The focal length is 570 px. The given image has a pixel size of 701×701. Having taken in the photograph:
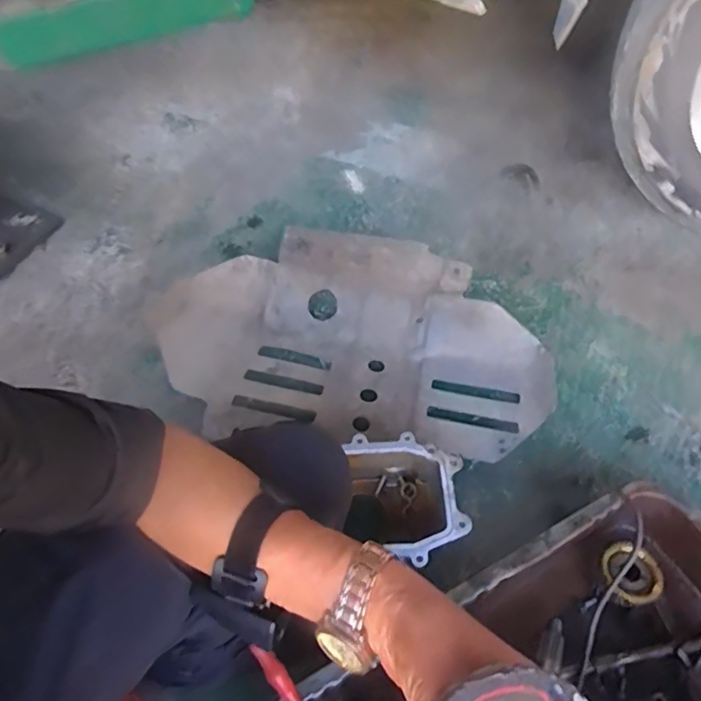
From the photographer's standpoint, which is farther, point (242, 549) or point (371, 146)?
point (371, 146)

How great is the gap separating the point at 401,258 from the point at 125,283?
54.5cm

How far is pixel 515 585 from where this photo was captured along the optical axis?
31.16 inches

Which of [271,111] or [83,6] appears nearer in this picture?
[83,6]

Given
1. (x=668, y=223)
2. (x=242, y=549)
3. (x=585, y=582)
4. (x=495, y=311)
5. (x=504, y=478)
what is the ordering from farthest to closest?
1. (x=668, y=223)
2. (x=495, y=311)
3. (x=504, y=478)
4. (x=585, y=582)
5. (x=242, y=549)

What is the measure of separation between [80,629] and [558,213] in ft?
4.06

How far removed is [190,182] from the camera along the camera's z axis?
1.27 meters

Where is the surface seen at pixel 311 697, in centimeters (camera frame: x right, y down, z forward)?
(-4.4, 38.5, 63.0)

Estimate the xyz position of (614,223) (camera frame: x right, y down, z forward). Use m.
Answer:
(0.584, -0.280, 1.256)

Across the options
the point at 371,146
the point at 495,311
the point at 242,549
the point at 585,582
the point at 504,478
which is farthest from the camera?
the point at 371,146

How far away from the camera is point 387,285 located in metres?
1.05

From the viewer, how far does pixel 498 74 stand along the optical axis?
4.560 feet

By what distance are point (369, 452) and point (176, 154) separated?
0.95m

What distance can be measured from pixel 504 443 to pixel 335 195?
0.70 metres

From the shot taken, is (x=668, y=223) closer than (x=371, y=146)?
Yes

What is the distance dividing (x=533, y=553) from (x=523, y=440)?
214 millimetres

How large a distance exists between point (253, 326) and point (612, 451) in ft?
2.13

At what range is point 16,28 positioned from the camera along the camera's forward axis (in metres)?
0.96

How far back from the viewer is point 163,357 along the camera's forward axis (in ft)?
3.17

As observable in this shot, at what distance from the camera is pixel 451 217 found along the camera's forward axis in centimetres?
122.6

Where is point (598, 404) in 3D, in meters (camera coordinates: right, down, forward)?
(0.433, 0.095, 0.995)

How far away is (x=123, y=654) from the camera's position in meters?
0.42

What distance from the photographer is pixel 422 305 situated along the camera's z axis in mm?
1034
